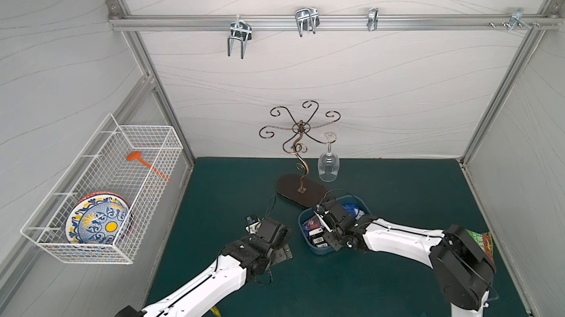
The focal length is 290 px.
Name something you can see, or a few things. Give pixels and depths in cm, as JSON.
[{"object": "orange plastic spoon", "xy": [135, 155], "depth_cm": 79.4}, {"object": "metal scroll cup stand", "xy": [303, 189], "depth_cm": 111.1}, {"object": "blue yellow patterned plate", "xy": [96, 218], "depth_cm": 63.2}, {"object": "white wire basket", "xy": [105, 205], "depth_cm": 63.1}]
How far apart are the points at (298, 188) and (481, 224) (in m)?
0.69
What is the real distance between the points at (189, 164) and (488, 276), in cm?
115.4
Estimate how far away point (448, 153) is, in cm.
125.8
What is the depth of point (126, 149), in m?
0.80
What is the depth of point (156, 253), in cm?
100.7
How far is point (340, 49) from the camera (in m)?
0.91
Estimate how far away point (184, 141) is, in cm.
115.6
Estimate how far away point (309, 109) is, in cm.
93.2
